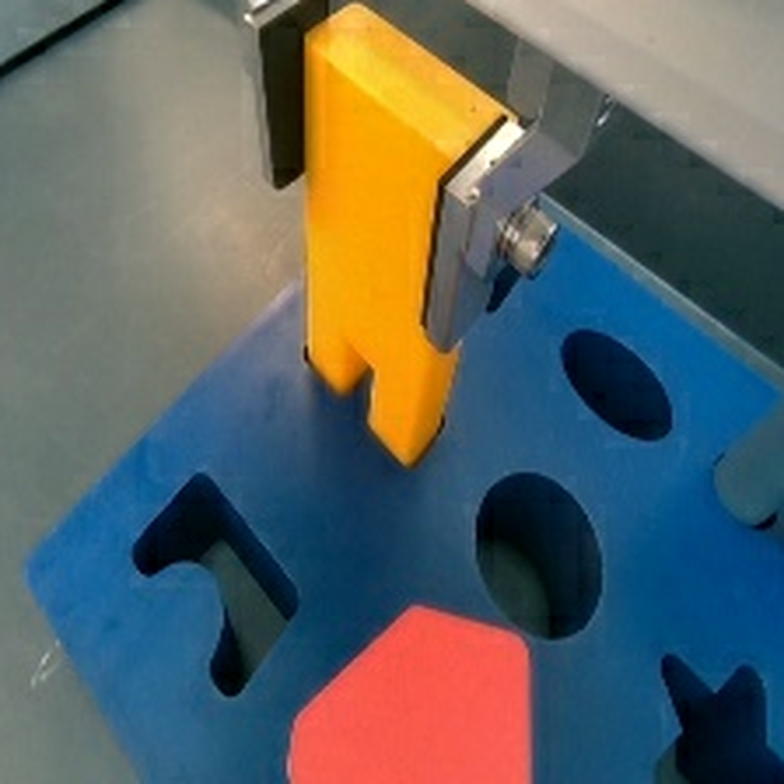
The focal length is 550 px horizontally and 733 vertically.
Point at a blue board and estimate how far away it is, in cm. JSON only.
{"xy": [589, 460], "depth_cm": 19.4}
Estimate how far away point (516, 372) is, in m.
0.210
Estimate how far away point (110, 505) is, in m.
0.181
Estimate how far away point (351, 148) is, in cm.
13.6
